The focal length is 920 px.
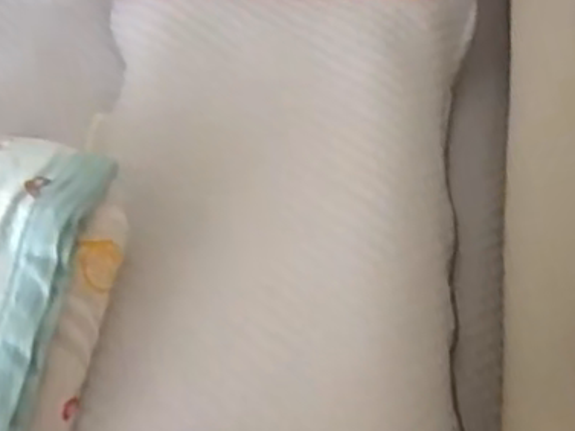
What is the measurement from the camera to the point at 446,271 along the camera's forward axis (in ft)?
2.925

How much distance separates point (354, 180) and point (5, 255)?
12.84 inches

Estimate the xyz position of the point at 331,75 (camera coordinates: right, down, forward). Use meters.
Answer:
(0.048, -0.151, 0.978)

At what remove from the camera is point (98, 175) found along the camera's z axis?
0.856 metres

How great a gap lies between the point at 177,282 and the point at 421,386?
0.247 metres

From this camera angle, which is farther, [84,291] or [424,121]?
[424,121]

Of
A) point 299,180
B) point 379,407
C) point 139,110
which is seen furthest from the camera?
point 139,110

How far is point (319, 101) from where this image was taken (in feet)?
3.170

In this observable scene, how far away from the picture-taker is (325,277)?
33.80 inches

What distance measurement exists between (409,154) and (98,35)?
1.465 ft

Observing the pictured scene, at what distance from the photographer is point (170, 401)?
83.4cm

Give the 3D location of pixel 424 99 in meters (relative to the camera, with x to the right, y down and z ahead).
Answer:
(0.146, -0.123, 0.959)

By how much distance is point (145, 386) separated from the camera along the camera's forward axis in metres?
0.848

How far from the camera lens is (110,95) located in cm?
109.6

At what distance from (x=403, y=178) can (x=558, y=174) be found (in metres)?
0.198

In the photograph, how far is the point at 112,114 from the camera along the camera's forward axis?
1.092 m

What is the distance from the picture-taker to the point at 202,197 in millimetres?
947

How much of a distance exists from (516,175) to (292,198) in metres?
0.250

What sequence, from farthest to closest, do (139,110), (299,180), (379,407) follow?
(139,110) → (299,180) → (379,407)

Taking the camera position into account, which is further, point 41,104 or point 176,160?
point 41,104

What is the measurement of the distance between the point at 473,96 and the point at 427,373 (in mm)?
318

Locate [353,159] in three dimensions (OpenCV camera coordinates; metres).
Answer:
(0.067, -0.057, 0.920)

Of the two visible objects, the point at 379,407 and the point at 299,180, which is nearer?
the point at 379,407
